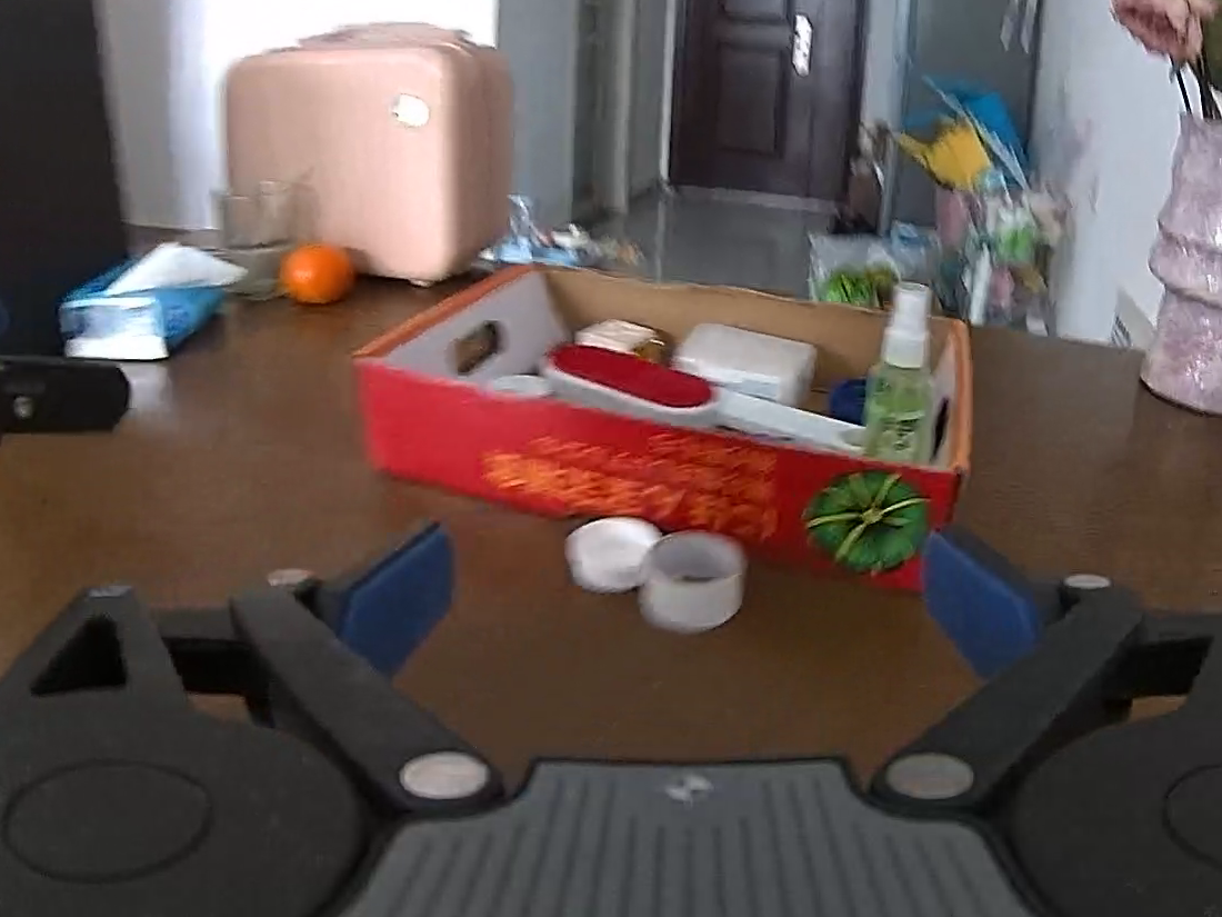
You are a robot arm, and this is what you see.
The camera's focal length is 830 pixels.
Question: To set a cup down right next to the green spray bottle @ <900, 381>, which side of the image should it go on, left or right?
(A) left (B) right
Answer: (B)

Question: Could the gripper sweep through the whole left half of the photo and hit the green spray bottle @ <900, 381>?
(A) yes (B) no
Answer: (B)

